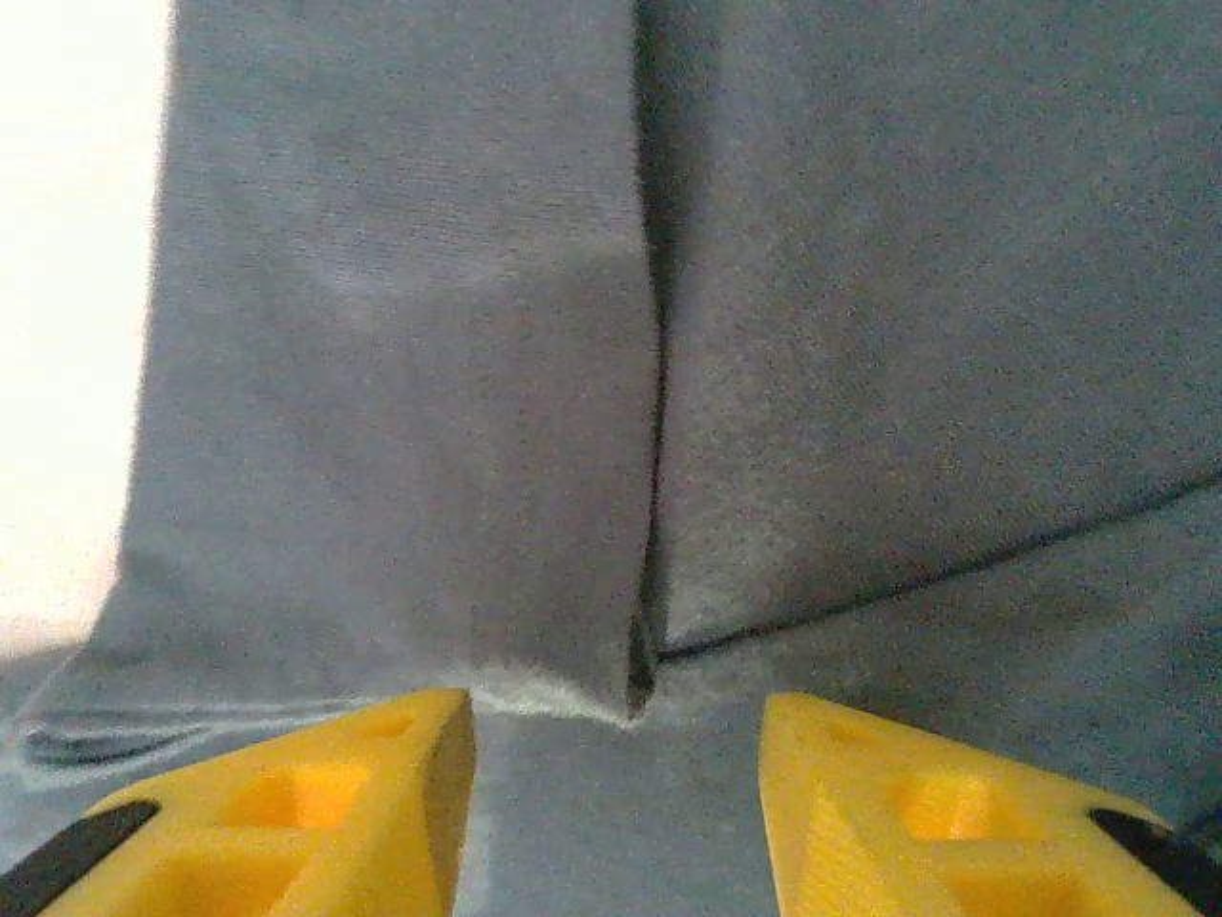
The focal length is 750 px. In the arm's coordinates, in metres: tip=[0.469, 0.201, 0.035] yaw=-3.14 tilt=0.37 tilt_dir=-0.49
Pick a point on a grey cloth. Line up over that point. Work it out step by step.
Grey cloth: pixel (936, 224)
Where the gripper would land: (653, 661)
Gap right in the image ≈ 0.030 m
Gap up in the image ≈ 0.061 m
Image right, in the arm's axes = (cos(yaw), sin(yaw)) = (cos(-3.14), sin(-3.14)) = (-1.000, -0.002)
Image up, in the arm's axes = (-sin(yaw), cos(yaw)) = (0.002, -1.000)
Move = gap right × image right + gap up × image up = 0.030 × (-1.000, -0.002) + 0.061 × (0.002, -1.000) = (-0.030, -0.061) m
Goal = tip + move = (0.469, 0.201) + (-0.030, -0.061) = (0.439, 0.140) m
Length of the move = √((-0.030)² + (-0.061)²) = 0.068 m
Already lined up (within 0.02 m)? 0.068 ≥ 0.02, so no
